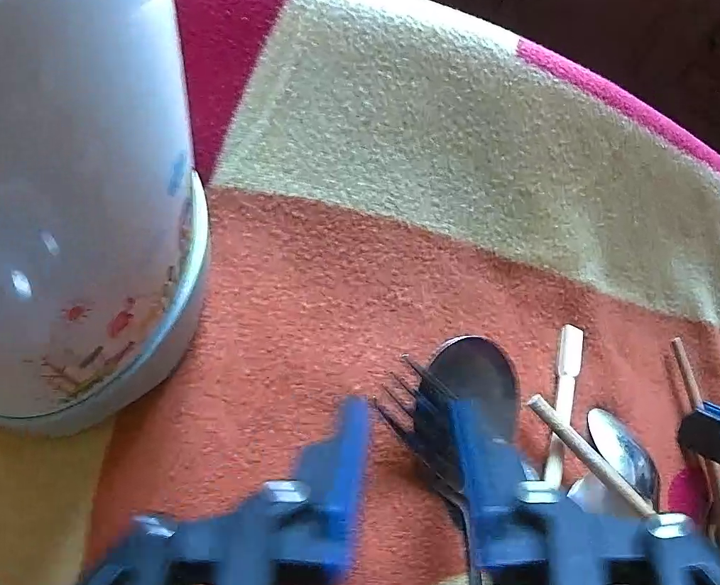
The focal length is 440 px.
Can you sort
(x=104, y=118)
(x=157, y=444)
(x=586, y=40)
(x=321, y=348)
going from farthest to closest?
1. (x=586, y=40)
2. (x=321, y=348)
3. (x=157, y=444)
4. (x=104, y=118)

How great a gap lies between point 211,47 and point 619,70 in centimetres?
86.6

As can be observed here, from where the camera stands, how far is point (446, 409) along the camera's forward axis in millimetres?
119

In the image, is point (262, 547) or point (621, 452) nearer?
point (262, 547)

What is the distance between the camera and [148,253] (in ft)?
0.273

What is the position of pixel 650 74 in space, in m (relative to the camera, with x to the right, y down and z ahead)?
(0.573, -0.454, 0.664)

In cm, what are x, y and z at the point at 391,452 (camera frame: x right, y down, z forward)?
(0.9, 4.7, 12.4)

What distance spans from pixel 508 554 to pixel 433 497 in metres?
0.058

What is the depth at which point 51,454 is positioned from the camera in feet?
0.325

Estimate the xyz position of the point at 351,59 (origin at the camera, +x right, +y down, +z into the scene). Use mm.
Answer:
(-5, -87, 147)

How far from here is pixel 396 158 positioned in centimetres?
15.3

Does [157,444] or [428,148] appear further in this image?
[428,148]

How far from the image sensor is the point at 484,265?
15.6 centimetres

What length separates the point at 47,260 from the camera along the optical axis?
58 mm

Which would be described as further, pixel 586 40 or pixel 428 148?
pixel 586 40

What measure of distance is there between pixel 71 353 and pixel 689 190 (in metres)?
0.245

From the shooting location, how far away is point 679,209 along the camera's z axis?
16.7 cm

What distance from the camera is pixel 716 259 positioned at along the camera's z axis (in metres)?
0.170

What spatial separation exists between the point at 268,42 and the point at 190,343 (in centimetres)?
11.1

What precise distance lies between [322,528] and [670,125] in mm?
225

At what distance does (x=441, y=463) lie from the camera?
12.0 cm

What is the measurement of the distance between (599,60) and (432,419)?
2.882ft

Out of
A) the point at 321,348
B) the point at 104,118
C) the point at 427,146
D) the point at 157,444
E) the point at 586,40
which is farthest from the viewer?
the point at 586,40
